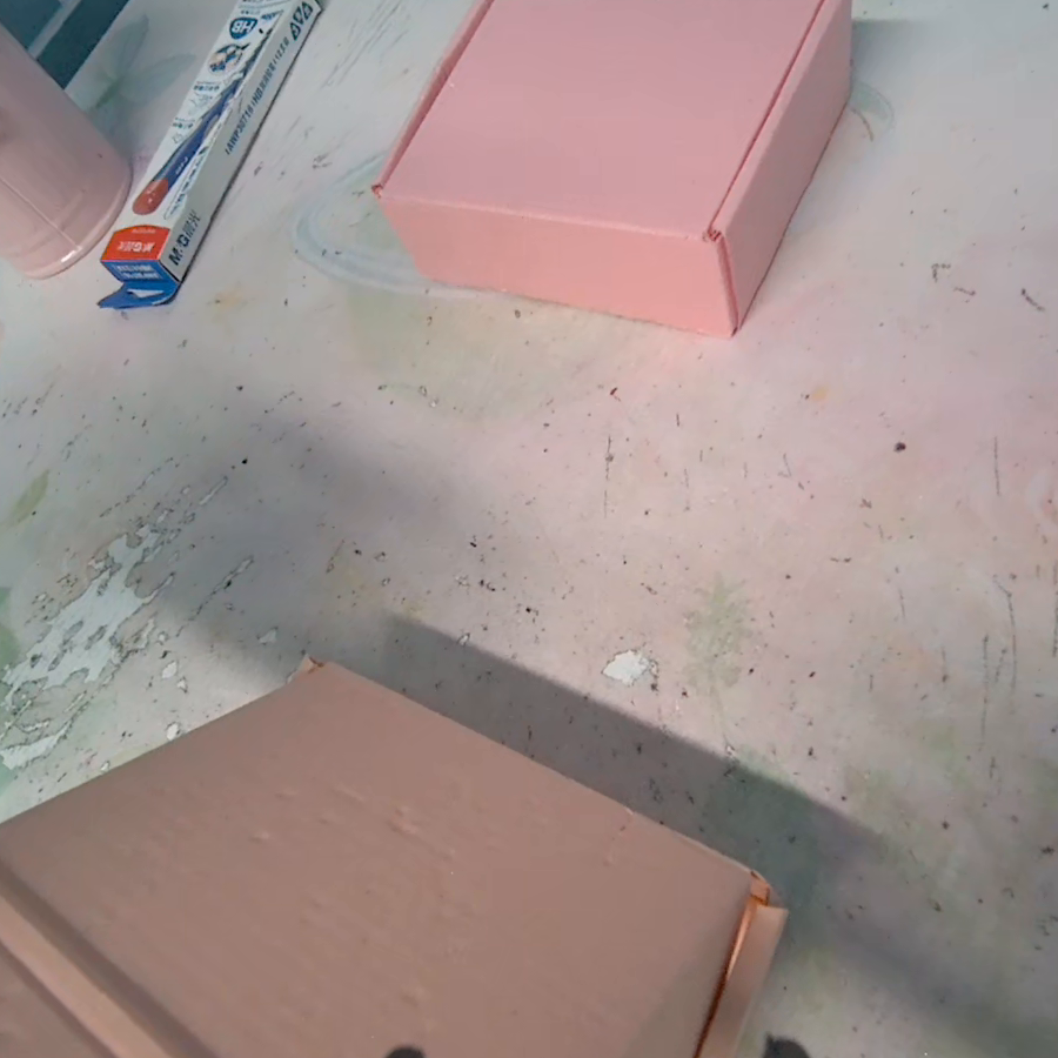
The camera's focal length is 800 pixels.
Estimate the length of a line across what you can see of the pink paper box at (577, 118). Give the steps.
Real size ~ 15.7 cm
Edge pixels: (428, 89), (815, 165)
Size in the image = sqrt((815 - 428)**2 + (165 - 89)**2) = 394 px
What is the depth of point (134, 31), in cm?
53.8
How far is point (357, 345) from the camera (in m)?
0.351
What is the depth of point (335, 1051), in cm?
13.3
